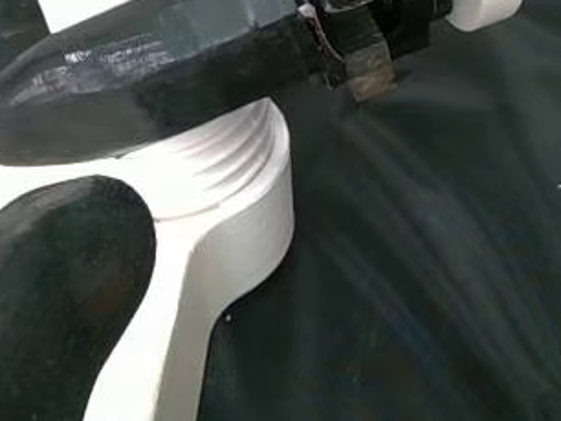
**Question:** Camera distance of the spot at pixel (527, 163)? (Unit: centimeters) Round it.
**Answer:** 23 cm

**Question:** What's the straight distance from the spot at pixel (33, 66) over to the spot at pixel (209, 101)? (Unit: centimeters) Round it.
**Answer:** 3 cm

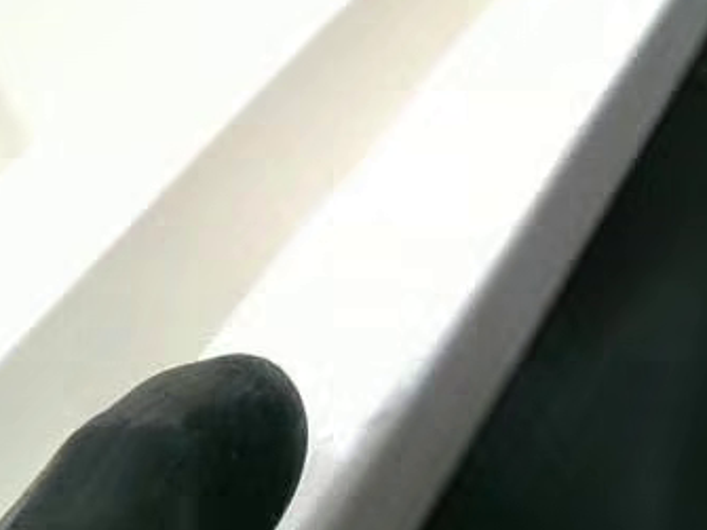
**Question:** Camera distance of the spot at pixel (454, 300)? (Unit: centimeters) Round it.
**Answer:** 14 cm

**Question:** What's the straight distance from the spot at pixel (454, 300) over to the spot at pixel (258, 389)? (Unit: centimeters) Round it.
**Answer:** 5 cm

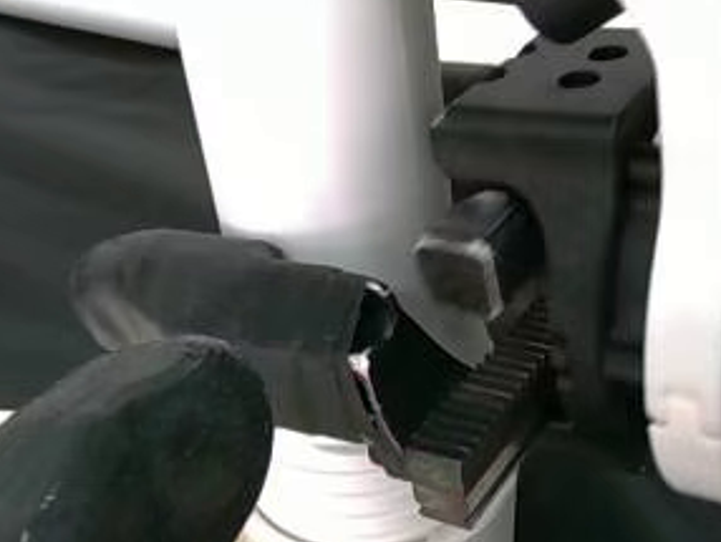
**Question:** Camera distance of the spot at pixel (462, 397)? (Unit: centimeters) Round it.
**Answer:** 14 cm

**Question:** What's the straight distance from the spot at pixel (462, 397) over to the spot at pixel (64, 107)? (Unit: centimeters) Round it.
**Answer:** 27 cm

